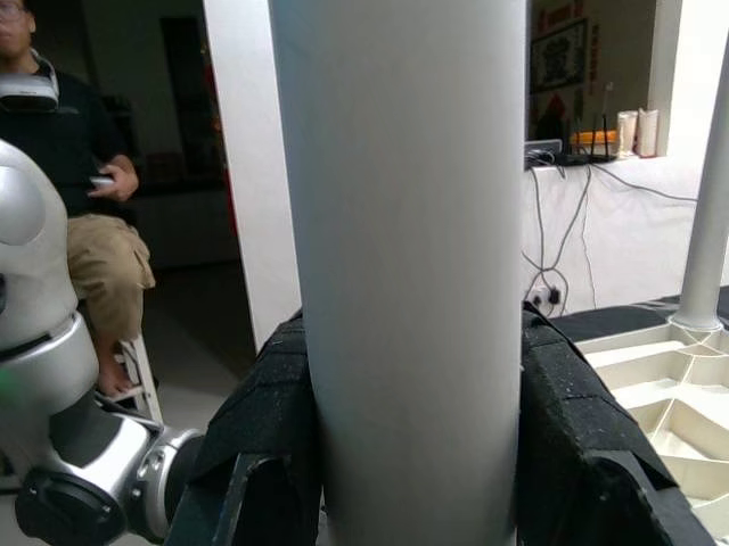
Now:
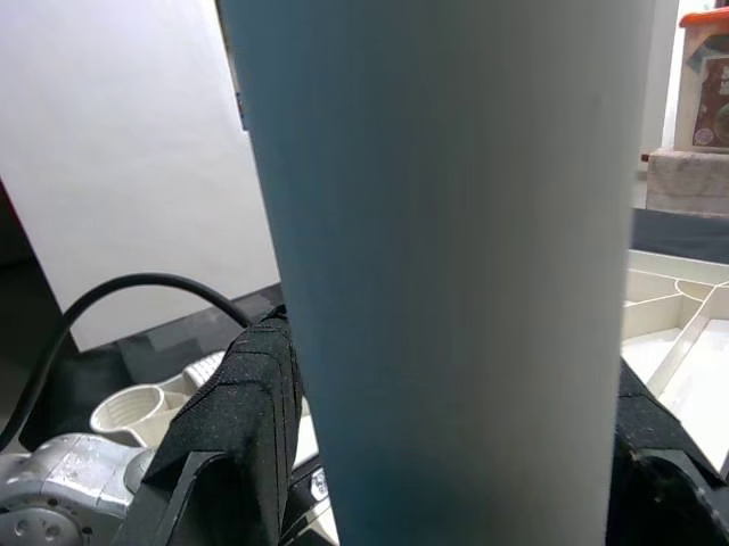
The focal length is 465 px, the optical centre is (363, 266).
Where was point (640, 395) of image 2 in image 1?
on the gripper
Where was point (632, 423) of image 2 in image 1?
on the gripper
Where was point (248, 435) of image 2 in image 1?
on the gripper
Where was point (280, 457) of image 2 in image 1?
on the gripper
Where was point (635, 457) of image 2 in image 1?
on the gripper
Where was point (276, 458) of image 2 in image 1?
on the gripper
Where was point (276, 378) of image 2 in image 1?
on the gripper
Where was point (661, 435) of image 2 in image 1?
on the gripper
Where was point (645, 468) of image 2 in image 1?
on the gripper
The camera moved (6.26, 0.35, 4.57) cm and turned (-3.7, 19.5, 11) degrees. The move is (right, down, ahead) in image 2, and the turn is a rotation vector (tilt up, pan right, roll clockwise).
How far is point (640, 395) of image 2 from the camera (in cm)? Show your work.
In image 1: it moves with the camera, so can't triangulate
Depth ≈ 7.1 cm
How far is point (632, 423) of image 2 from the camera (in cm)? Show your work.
In image 1: it moves with the camera, so can't triangulate
Depth ≈ 6.6 cm
